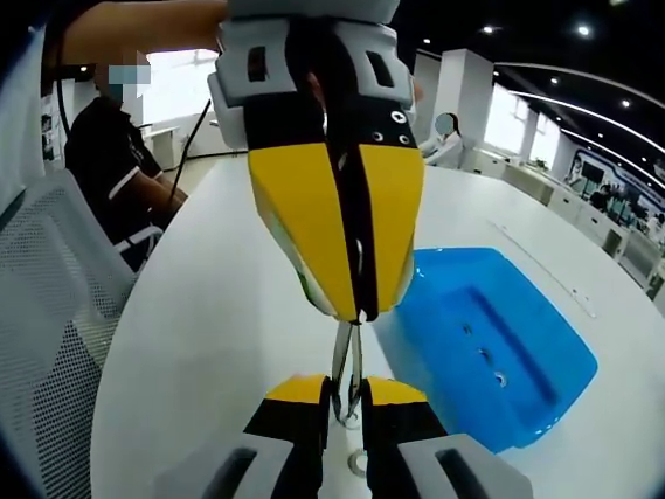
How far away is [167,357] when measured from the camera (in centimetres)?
14.3

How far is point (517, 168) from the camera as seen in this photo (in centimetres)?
227.2

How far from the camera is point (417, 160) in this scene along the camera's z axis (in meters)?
0.068

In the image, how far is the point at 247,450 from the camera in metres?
0.045

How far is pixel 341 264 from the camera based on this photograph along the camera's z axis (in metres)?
0.061

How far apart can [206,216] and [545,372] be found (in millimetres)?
453

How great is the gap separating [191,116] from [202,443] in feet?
15.893

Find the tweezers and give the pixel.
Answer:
[346, 366]

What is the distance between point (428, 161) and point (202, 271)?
6.766 ft

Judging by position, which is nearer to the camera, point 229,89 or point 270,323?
point 229,89

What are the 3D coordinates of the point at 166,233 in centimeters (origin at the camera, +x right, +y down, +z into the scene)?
(-23.2, -2.7, 28.9)

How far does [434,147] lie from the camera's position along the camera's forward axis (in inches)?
78.51

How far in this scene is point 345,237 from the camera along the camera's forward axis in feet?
0.203

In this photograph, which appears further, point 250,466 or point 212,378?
point 212,378

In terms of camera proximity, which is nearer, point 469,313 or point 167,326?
point 167,326

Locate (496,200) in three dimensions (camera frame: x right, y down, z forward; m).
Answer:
(0.466, -0.150, 0.591)

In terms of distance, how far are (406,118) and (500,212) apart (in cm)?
57.4

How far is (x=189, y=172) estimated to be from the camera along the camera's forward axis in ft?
10.396
